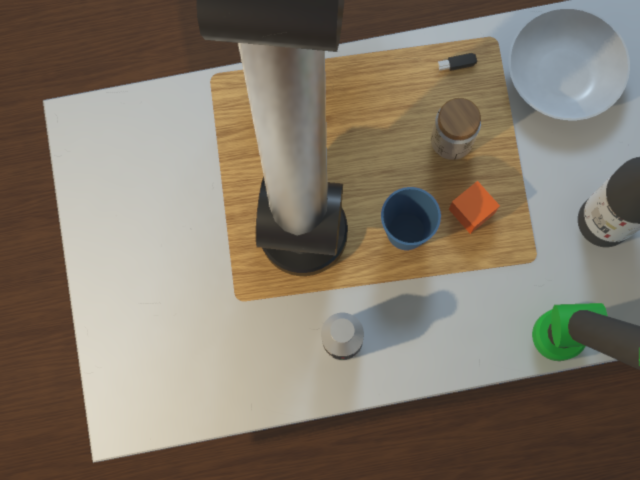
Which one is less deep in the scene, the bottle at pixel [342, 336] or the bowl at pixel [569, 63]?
Should be the bottle.

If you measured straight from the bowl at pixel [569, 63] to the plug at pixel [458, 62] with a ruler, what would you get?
Looks like 0.16 m.

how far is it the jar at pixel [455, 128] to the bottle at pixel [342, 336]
0.32 m

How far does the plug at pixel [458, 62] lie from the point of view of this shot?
It's about 1.38 m away.

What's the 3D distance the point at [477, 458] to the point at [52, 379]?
Around 0.85 m.

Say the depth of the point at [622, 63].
Estimated at 1.36 m.

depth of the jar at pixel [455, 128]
Close to 1.27 m.

